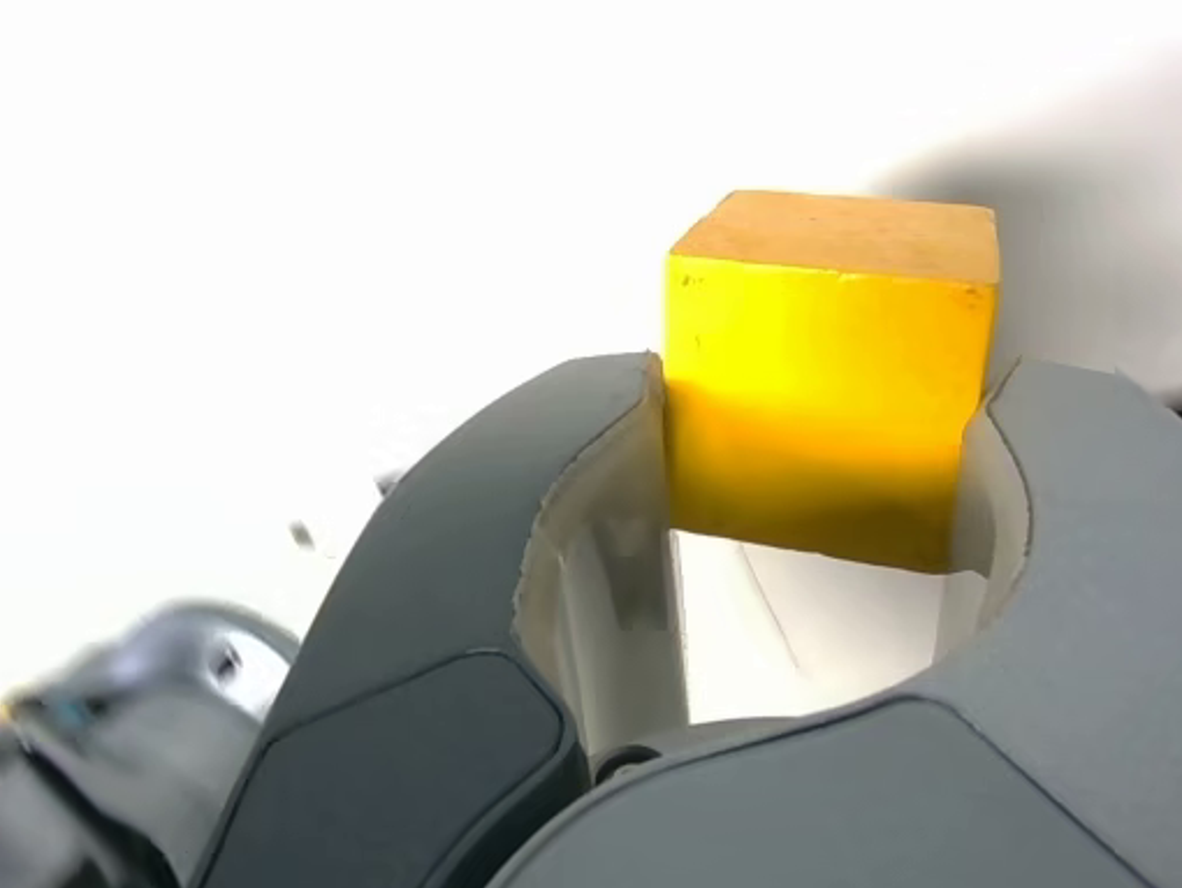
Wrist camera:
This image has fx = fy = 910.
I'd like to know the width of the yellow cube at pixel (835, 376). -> 3.8 centimetres
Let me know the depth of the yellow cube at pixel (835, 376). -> 10.7 centimetres
